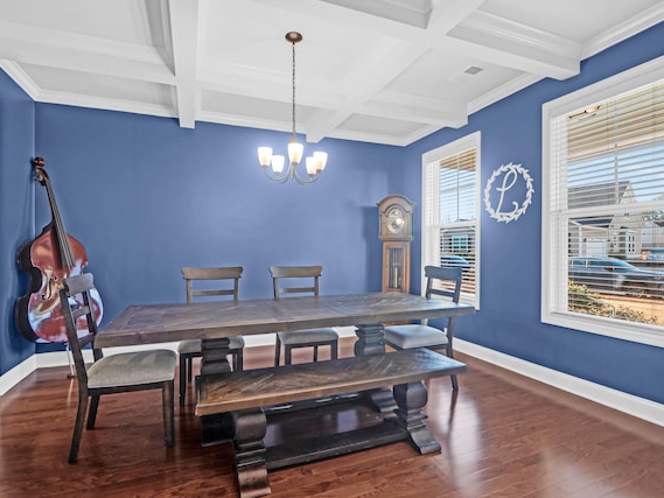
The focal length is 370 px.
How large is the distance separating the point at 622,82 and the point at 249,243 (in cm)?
369

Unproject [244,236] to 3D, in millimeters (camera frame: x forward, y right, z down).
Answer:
(4374, -1033, -151)

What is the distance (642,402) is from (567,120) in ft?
7.14

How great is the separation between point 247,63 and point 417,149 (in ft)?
8.57

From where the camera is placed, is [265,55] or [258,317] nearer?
[258,317]

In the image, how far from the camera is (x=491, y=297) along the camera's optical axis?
12.4 feet

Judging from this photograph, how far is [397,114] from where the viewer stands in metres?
3.83

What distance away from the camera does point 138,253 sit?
3961 millimetres

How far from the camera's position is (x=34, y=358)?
139 inches

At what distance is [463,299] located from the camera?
165 inches

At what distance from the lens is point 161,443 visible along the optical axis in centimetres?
219

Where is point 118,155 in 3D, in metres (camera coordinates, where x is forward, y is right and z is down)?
(3.89, -2.25, -0.98)

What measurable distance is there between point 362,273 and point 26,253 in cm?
353

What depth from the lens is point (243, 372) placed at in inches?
83.4

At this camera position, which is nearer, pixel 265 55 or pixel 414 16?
pixel 414 16

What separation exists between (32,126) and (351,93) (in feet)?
10.0

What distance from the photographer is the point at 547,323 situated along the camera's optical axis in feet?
10.4

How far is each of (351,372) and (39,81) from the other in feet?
12.3

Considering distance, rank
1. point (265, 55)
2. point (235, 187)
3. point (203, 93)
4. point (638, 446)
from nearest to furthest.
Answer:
point (638, 446), point (265, 55), point (203, 93), point (235, 187)

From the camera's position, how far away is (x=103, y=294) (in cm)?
383

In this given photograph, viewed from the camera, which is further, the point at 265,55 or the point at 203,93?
the point at 203,93

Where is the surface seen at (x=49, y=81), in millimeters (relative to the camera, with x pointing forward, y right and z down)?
(3352, -2562, -1525)

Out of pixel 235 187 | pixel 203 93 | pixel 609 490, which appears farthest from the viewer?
pixel 235 187
